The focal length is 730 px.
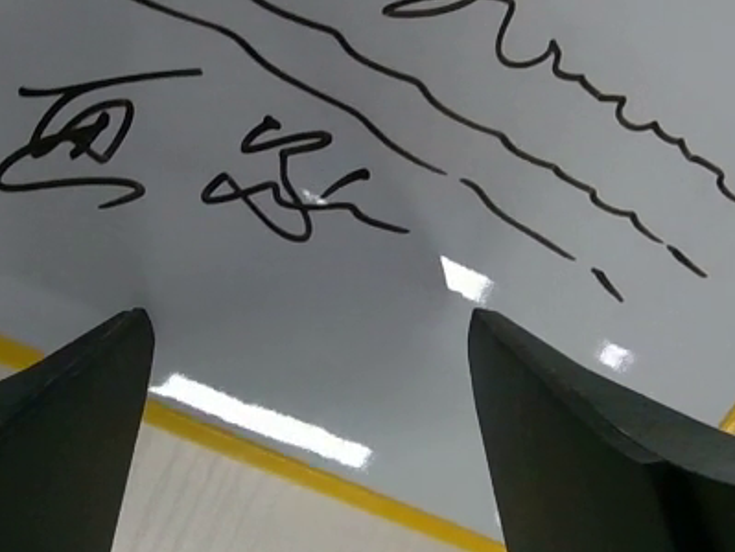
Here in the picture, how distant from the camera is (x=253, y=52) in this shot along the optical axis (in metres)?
0.143

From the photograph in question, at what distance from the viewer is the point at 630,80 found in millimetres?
164

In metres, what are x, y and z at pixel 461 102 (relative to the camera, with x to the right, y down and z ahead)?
(0.020, -0.038, 0.157)

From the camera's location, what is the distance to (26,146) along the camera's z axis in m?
0.138

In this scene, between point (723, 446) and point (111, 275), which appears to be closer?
point (723, 446)

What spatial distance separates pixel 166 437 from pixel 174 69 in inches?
3.28

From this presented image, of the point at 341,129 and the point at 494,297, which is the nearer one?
the point at 341,129

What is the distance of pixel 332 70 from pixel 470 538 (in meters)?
0.126

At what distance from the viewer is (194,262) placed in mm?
154

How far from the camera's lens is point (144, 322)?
151 mm

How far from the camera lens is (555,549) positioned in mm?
104

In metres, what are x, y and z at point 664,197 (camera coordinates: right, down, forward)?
(0.070, -0.019, 0.176)

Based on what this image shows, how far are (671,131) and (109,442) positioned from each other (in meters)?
0.139

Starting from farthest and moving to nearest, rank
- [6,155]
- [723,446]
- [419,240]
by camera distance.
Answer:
[419,240] → [6,155] → [723,446]

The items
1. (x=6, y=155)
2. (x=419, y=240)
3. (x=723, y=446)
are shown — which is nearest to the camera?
(x=723, y=446)

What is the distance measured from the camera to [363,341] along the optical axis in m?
0.170

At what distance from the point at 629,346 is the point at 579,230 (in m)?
0.035

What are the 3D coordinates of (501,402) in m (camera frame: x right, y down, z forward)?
(0.024, 0.022, 0.131)

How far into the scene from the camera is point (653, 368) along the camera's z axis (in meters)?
0.192

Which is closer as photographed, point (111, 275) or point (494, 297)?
point (111, 275)

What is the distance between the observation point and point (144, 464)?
6.59 inches

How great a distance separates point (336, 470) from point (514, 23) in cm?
11.2

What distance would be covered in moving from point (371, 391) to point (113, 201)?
0.074m
